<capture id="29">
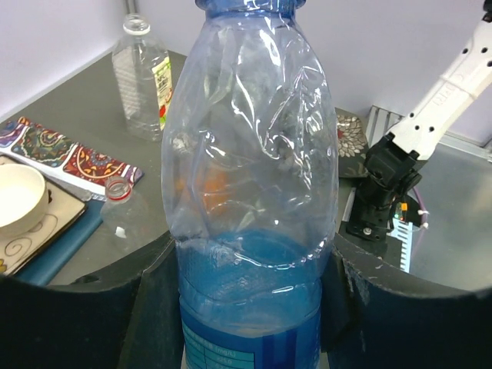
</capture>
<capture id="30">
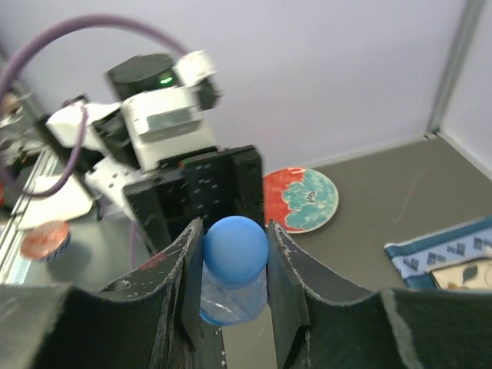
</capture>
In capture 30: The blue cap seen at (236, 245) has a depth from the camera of 13.9cm.
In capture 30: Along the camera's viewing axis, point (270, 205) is 76.8cm out.
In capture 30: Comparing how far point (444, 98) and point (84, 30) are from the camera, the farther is point (444, 98).
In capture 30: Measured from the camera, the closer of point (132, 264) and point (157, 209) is point (157, 209).
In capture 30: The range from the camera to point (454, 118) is 84.1cm.
